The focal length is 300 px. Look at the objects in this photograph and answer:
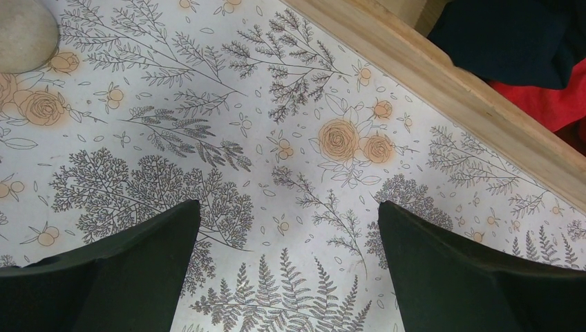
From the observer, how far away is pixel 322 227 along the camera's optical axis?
267 millimetres

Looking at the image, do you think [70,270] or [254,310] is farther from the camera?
[254,310]

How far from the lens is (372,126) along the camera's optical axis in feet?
0.93

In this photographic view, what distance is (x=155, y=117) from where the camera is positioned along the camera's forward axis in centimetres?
24.2

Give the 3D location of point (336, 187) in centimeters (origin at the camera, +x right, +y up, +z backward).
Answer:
(3.9, -1.8, -27.2)

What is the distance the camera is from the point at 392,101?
29.0 centimetres

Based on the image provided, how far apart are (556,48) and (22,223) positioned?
43.5cm

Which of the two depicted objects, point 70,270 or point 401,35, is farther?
point 401,35

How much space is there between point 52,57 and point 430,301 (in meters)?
0.30

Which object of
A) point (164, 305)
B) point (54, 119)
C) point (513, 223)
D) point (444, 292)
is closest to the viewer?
point (444, 292)

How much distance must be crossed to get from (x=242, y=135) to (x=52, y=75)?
0.15 m

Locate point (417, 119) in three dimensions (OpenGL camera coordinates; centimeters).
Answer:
(12.3, 4.9, -29.5)

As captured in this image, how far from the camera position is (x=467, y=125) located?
0.30m

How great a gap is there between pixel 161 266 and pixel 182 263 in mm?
20

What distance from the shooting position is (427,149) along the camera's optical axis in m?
0.30

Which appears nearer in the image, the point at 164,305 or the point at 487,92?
the point at 164,305

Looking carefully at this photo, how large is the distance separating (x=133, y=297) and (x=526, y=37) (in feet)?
0.99

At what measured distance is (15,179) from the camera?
0.715 feet

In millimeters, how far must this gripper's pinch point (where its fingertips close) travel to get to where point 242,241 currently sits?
117

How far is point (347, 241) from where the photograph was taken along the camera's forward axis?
0.27 meters

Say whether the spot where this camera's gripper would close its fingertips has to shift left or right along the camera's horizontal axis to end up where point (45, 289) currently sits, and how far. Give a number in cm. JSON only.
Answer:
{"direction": "left", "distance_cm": 4.5}

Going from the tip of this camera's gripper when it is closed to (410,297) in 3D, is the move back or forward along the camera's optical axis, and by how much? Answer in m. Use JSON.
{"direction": "back", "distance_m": 0.040}

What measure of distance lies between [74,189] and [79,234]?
3.5 cm

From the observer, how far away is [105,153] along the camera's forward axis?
0.23 metres

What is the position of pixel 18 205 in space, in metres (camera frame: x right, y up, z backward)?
(-0.203, -0.027, -0.217)

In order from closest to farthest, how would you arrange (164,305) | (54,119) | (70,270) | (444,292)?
1. (70,270)
2. (444,292)
3. (164,305)
4. (54,119)

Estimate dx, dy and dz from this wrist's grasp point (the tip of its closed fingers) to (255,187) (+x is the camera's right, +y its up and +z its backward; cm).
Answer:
(-3.1, 0.3, -10.7)
